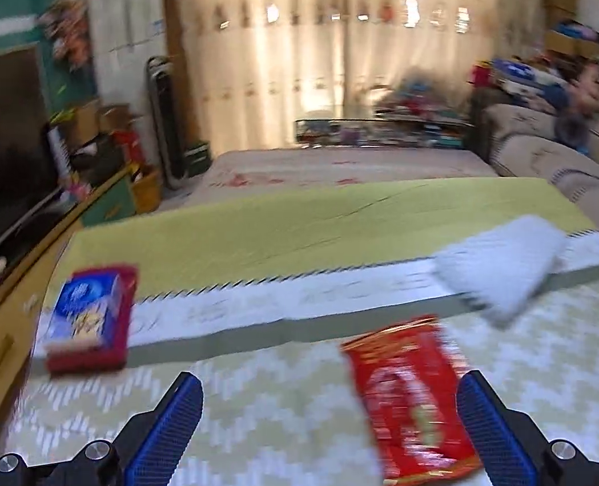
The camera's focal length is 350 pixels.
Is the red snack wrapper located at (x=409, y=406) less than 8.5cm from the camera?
no
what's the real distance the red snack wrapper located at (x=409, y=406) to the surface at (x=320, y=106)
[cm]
around 271cm
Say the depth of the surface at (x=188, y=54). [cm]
around 233cm
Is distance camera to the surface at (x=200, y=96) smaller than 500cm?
yes
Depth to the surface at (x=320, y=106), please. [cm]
around 261cm
